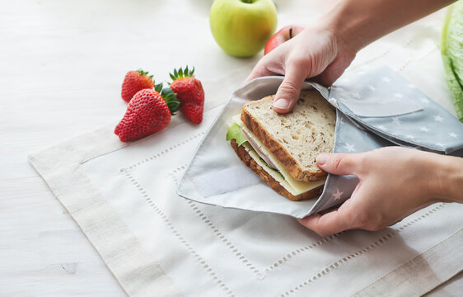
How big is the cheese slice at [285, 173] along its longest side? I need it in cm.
9.7 centimetres
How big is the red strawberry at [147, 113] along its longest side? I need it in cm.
7.3 centimetres
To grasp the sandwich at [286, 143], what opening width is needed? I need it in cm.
10.2 centimetres
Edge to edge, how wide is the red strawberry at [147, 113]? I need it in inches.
1.8 inches
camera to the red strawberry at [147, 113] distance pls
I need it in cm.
72.2 centimetres
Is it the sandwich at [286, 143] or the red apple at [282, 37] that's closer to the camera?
The sandwich
